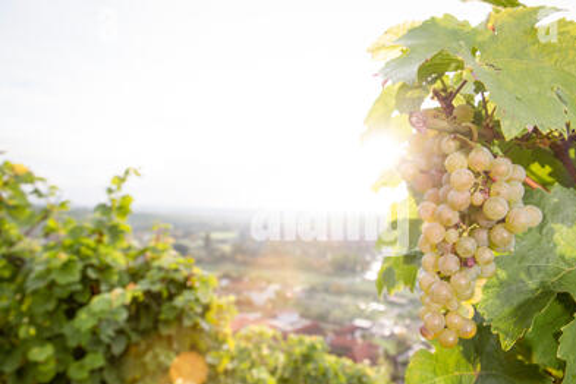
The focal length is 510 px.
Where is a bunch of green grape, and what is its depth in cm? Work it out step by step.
Pixel: (462, 220)
Edges: (456, 343), (465, 106)
Size in the image = √((465 - 456)² + (343 - 106)²) = 237 px
True size ≈ 16.1 cm
Distance = focal length × true size / size in the image = 510 × 16.1 / 237 = 34.6 cm
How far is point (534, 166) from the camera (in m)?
0.436
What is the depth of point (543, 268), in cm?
35.8
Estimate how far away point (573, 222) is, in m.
0.358
